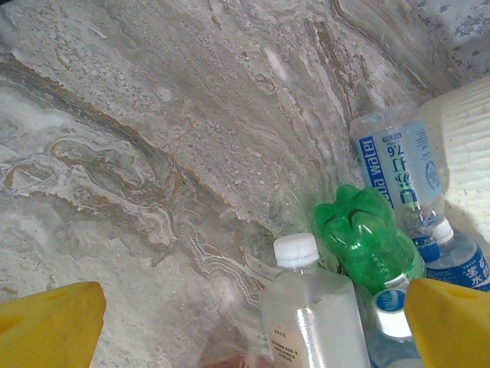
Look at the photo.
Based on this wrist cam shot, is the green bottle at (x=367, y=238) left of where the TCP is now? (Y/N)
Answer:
N
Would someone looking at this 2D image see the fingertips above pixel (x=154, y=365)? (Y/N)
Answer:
Y
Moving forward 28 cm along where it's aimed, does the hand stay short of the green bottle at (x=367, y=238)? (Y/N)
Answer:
N
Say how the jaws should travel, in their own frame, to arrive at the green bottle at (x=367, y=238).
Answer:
right: 8.8 cm; down: 6.3 cm; forward: 12.0 cm
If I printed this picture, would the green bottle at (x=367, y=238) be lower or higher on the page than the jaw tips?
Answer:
higher
